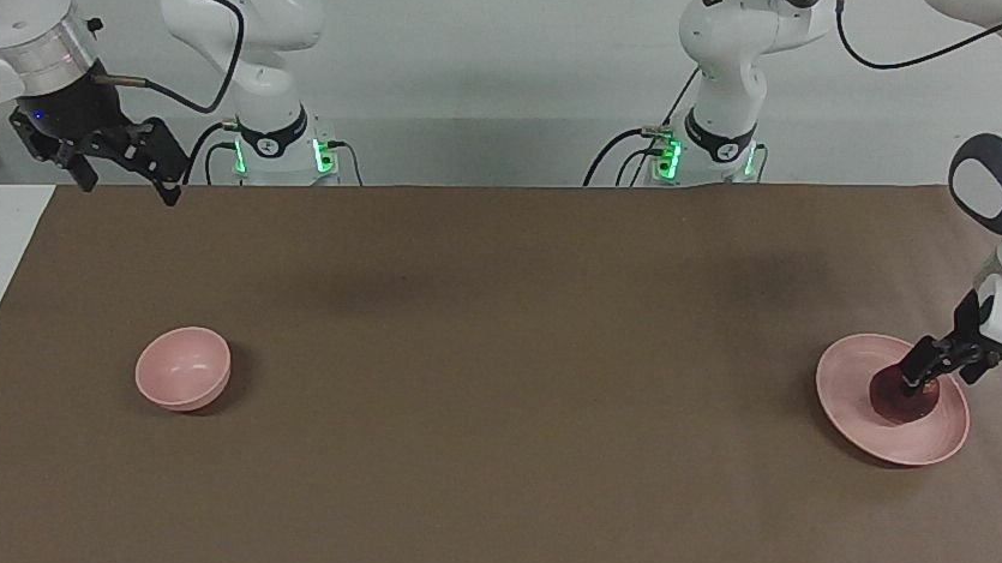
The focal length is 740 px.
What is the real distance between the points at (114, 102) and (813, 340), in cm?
92.4
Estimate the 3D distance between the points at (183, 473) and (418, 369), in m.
0.330
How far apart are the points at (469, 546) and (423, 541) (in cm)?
5.6
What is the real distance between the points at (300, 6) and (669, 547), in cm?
92.0
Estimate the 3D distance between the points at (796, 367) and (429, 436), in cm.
51.9
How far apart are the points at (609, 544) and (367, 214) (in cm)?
64.4
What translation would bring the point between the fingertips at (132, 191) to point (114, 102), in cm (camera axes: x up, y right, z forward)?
5.8, 3.5, -10.6
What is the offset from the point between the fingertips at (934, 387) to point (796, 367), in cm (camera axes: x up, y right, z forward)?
1.7, -12.6, 10.9
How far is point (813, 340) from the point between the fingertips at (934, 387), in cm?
17.4
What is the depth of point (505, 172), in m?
2.075
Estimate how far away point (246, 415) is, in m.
0.983
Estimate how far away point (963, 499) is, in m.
0.926
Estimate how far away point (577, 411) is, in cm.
99.4
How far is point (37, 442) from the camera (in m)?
0.954
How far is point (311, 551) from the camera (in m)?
0.877
